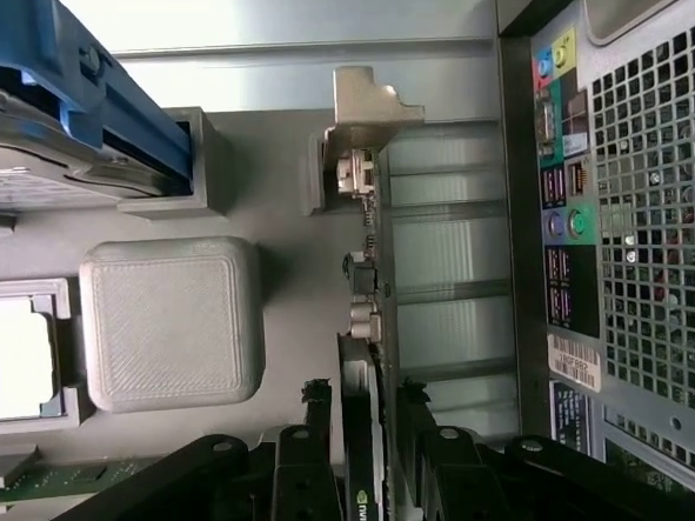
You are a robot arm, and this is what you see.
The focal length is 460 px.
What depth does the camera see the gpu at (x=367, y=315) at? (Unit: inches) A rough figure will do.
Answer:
6 in.
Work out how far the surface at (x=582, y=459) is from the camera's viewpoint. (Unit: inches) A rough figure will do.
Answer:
4 in.
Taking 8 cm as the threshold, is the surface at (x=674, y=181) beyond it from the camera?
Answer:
Yes.
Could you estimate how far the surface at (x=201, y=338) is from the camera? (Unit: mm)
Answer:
77 mm.
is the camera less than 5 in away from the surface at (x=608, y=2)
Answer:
No.
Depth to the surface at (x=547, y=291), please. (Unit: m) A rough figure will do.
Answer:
0.21 m.
